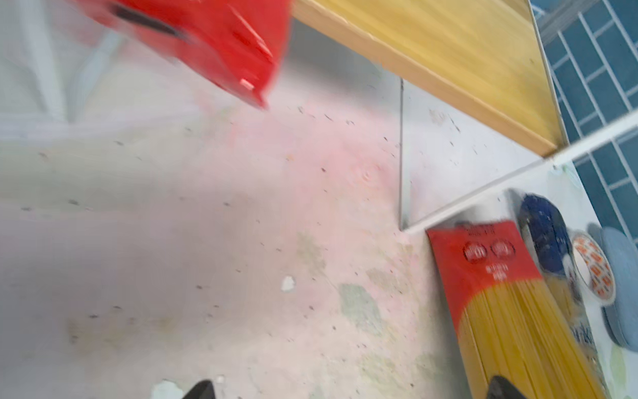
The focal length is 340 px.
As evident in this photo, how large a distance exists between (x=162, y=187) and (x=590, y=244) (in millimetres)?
523

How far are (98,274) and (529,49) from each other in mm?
320

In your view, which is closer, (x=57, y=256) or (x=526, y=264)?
(x=57, y=256)

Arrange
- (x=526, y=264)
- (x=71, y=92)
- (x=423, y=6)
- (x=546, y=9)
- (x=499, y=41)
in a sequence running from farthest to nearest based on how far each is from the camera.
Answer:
(x=546, y=9), (x=526, y=264), (x=71, y=92), (x=499, y=41), (x=423, y=6)

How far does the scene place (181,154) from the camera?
0.27 meters

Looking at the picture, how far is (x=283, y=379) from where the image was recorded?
9.59 inches

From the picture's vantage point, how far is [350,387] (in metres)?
0.26

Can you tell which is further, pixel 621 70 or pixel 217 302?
pixel 621 70

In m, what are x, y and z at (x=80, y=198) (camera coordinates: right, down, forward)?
(-0.150, -0.001, 0.234)

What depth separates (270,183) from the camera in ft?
0.96

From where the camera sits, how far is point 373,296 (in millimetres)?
294

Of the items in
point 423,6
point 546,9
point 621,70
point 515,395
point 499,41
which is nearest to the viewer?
point 515,395

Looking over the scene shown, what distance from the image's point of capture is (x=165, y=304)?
0.23m

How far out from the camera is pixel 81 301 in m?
0.22

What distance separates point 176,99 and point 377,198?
0.633 ft

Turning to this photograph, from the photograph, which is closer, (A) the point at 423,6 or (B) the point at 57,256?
(A) the point at 423,6

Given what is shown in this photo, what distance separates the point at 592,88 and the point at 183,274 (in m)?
0.70

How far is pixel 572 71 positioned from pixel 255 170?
0.64m

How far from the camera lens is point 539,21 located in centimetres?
62.1

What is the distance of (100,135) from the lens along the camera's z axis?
25.2 cm

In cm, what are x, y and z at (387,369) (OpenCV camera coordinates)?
(5.6, 12.7, 27.5)

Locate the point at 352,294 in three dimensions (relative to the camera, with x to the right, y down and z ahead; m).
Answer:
(0.029, 0.074, 0.286)

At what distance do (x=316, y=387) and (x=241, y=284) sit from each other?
3.43 inches
